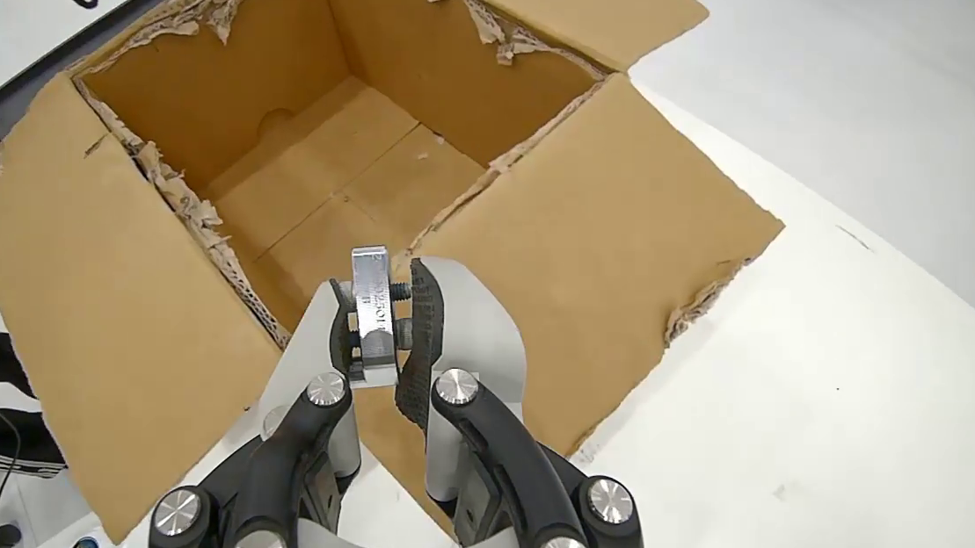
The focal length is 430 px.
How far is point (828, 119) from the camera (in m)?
1.175
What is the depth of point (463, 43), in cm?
31.2
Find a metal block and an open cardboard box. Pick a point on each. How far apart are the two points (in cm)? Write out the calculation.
Metal block: pixel (372, 316), depth: about 11.6 cm
Open cardboard box: pixel (593, 239), depth: about 20.9 cm
Difference across the image: about 10.1 cm
Depth difference = 20.9 - 11.6 = 9.3 cm
Straight-line distance = sqrt(difference across the image^2 + depth difference^2) = sqrt(10.1^2 + 9.3^2) = 13.7 cm
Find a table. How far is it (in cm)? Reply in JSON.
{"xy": [857, 398], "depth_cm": 29.0}
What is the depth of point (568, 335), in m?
0.201
